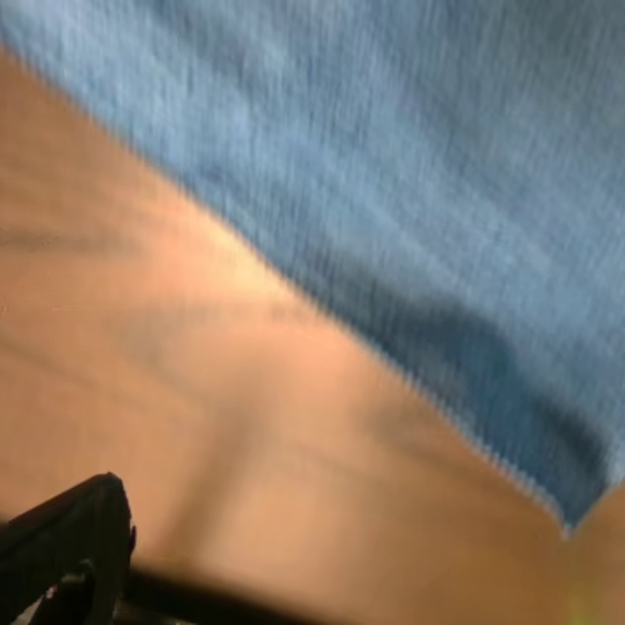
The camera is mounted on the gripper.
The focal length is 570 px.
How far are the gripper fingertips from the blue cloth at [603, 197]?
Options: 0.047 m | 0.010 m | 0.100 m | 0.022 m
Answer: 0.100 m
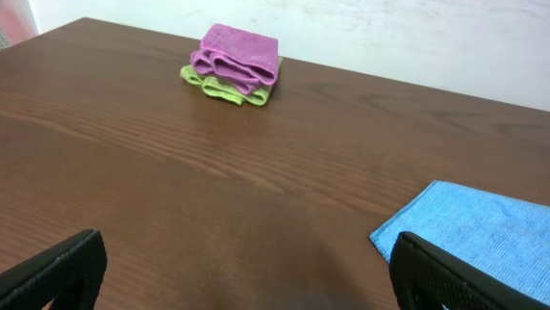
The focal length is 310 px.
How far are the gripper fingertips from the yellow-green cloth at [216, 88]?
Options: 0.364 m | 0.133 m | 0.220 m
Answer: 0.364 m
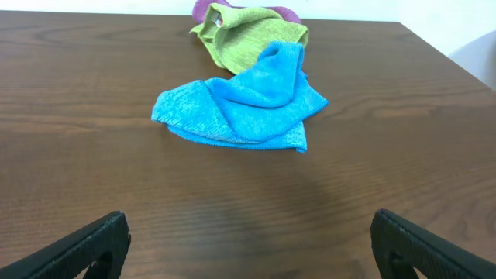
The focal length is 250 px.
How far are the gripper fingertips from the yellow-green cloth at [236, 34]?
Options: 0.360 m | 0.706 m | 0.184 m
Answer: 0.360 m
